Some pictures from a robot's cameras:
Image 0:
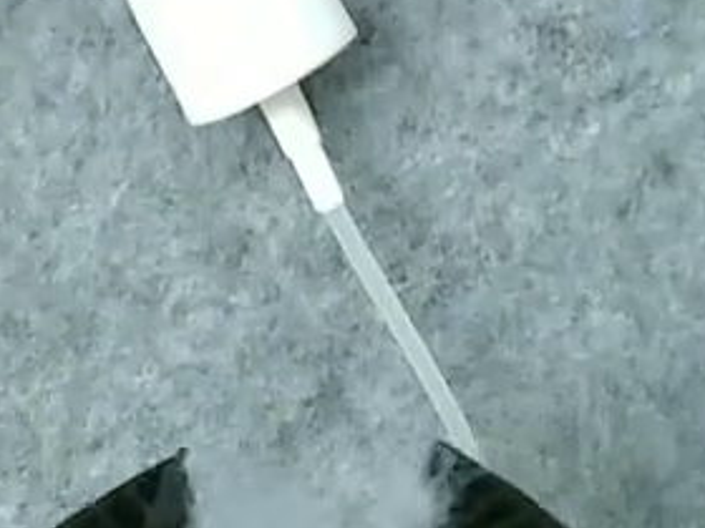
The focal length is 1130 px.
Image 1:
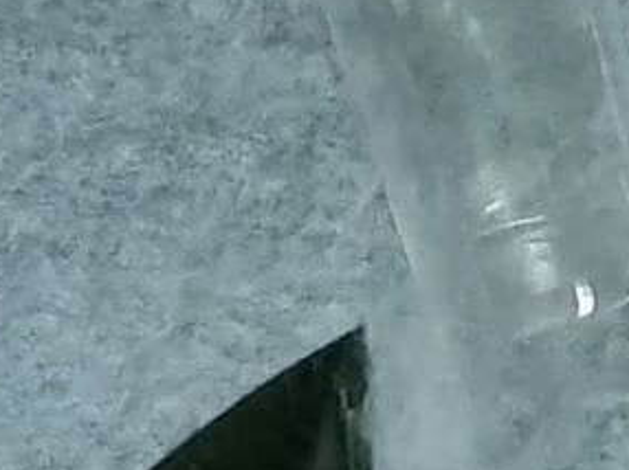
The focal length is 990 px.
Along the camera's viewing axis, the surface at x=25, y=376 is 0.211m out.
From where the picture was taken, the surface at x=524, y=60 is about 0.171m away.
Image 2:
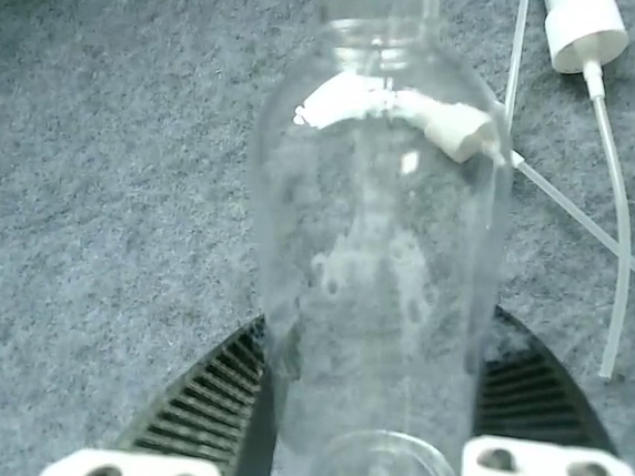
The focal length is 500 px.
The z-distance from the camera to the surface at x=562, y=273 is 0.162m.
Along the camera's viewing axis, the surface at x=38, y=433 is 0.208m out.
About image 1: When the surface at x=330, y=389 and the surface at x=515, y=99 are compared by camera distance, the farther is the surface at x=515, y=99.
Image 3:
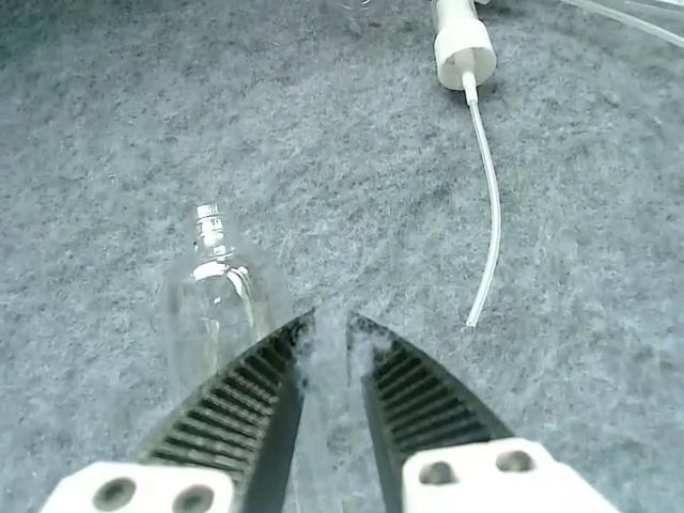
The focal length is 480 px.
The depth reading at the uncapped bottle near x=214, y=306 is 0.185m.
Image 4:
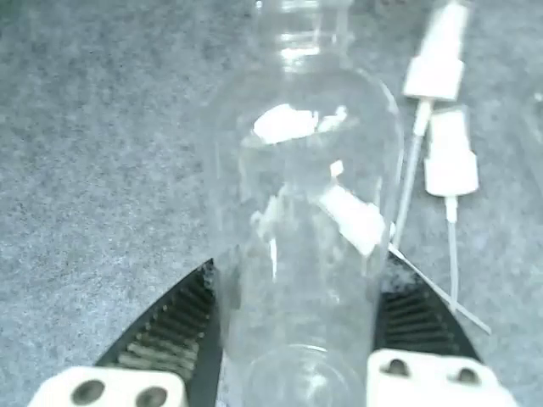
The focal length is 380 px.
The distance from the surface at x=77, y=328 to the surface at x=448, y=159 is 0.245m.
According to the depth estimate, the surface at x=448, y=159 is 0.179m from the camera.
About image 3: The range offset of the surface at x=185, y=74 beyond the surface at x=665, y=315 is 0.072m.
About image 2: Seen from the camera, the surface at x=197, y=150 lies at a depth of 0.219m.
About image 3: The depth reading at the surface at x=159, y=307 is 0.188m.
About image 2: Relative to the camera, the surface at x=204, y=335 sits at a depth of 0.195m.
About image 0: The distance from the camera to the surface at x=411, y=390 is 0.170m.
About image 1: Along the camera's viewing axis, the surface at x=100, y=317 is 0.203m out.
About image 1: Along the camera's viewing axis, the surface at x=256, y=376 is 0.203m out.
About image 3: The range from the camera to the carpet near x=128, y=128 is 0.224m.
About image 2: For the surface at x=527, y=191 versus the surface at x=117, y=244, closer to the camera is the surface at x=527, y=191.
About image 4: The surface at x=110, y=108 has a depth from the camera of 0.204m.
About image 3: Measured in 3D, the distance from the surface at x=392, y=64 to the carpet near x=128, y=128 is 0.124m.
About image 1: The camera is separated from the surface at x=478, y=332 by 0.192m.
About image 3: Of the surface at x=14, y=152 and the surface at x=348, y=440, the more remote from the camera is the surface at x=14, y=152.
